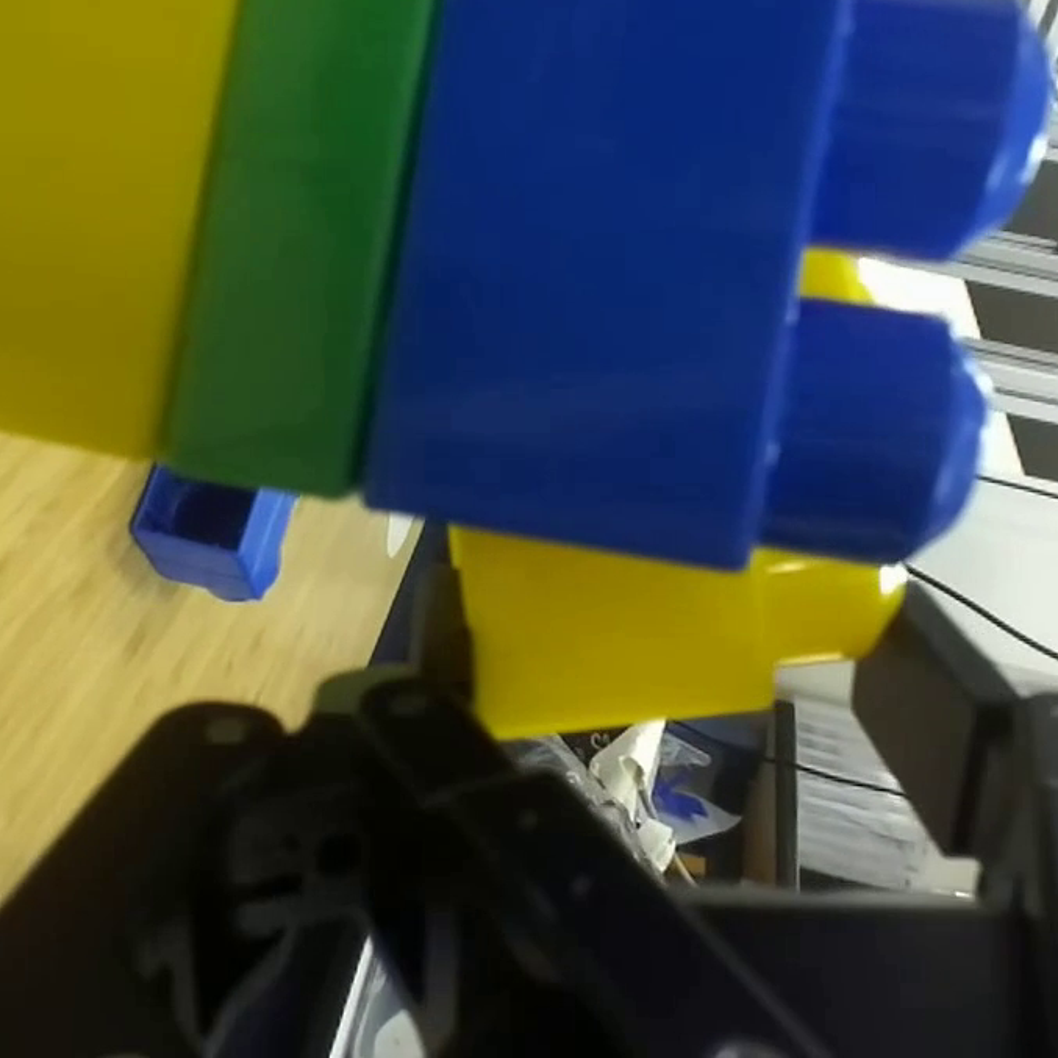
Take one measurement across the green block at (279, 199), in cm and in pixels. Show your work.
Real size ≈ 1.9 cm
Edge pixels: (207, 187), (401, 220)
Apparent size = √((401 − 207)² + (220 − 187)²) = 197 px
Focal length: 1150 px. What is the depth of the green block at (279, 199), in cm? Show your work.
Distance from the camera = focal length × real size ÷ apparent size = 1150 × 1.9 ÷ 197 = 11.1 cm
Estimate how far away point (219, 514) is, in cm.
32.1
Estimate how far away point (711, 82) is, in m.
0.10
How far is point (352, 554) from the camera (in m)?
0.63
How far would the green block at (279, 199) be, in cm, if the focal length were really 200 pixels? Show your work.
Distance from the camera = focal length × real size ÷ apparent size = 200 × 1.9 ÷ 197 = 1.9 cm
